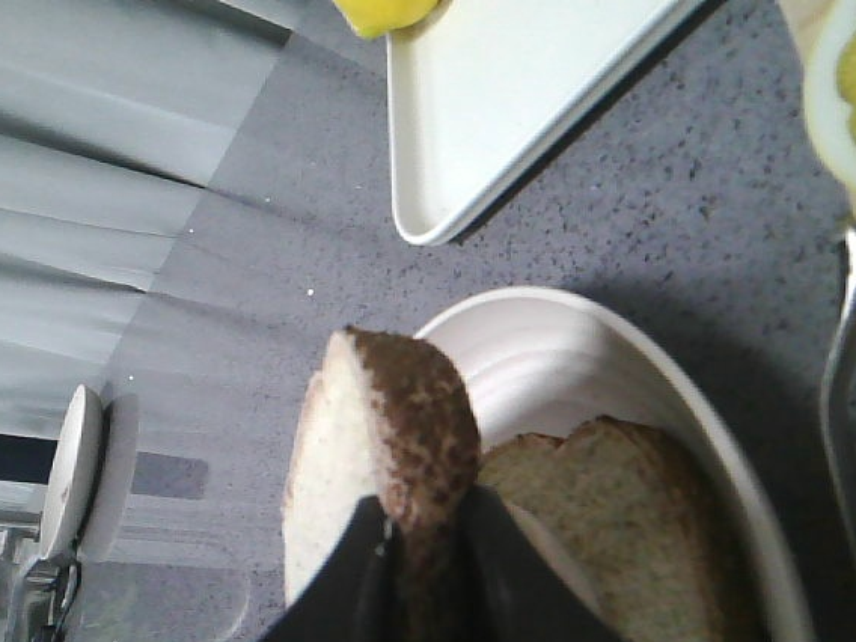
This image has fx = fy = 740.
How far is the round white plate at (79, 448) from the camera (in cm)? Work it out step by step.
Actual size ≈ 20.3 cm
Edge pixels: (52, 556), (93, 392)
Size in the image = sqrt((93 - 52)^2 + (556 - 392)^2) = 169 px
Depth = focal length * actual size / size in the image = 740 * 20.3 / 169 = 88.9 cm
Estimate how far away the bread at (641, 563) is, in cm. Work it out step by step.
Actual size ≈ 3.4 cm
Edge pixels: (600, 601), (715, 497)
Size in the image = sqrt((715 - 600)^2 + (601 - 497)^2) = 155 px
Depth = focal length * actual size / size in the image = 740 * 3.4 / 155 = 16.2 cm
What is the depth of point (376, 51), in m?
0.418
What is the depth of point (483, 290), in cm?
26.7
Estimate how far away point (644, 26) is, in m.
0.203
